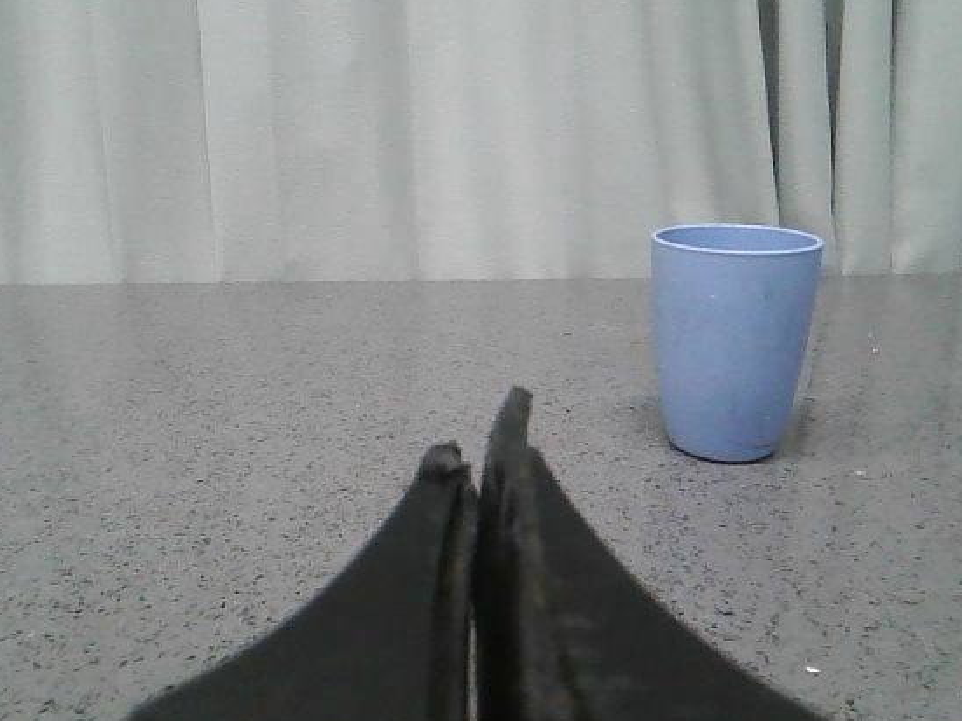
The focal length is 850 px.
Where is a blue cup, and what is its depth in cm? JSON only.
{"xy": [734, 343], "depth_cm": 38.6}
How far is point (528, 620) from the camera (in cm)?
7.6
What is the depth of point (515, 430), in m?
0.119
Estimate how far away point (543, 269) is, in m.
0.809
